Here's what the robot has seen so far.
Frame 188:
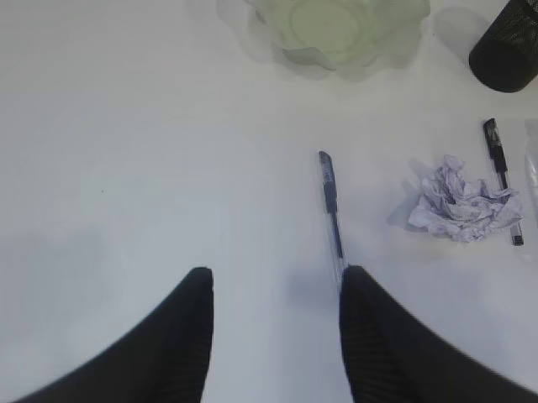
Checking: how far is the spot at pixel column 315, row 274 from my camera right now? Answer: Around 0.385 m.
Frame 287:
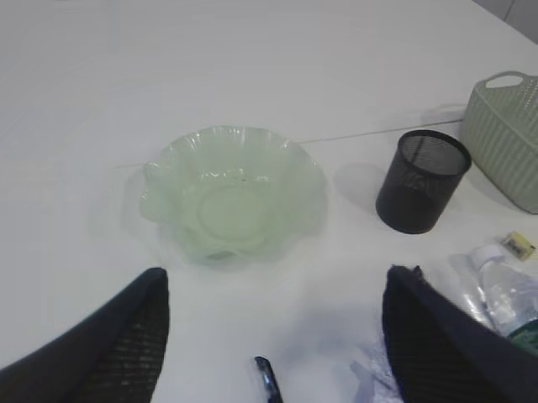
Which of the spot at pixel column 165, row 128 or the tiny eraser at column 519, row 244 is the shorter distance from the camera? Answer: The tiny eraser at column 519, row 244.
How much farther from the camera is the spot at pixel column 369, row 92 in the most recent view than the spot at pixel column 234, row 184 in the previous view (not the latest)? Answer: 0.329 m.
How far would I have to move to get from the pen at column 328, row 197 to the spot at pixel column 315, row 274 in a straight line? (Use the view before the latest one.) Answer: Around 0.079 m.
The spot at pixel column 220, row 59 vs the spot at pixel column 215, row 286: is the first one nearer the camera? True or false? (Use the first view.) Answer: False.
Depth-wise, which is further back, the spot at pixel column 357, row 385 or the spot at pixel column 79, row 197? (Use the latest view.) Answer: The spot at pixel column 79, row 197.
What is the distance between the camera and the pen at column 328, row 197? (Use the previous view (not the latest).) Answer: Around 0.415 m.
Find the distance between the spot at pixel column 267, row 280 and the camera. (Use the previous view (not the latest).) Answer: Around 0.378 m.
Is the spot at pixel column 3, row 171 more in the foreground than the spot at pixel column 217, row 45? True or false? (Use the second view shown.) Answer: True.
